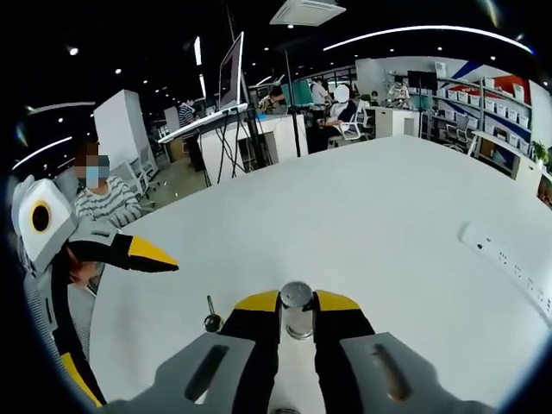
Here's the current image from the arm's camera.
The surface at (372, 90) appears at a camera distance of 3.88m.
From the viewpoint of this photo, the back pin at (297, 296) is 0.11m away.
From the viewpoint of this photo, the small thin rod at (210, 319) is 0.09m away.
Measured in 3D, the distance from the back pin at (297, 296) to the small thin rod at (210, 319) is 0.06m.
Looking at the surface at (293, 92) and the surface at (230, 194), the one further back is the surface at (293, 92).
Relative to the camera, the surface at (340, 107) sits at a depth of 2.02m.
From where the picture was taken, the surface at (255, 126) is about 0.67m away.
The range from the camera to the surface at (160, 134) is 3.62m.
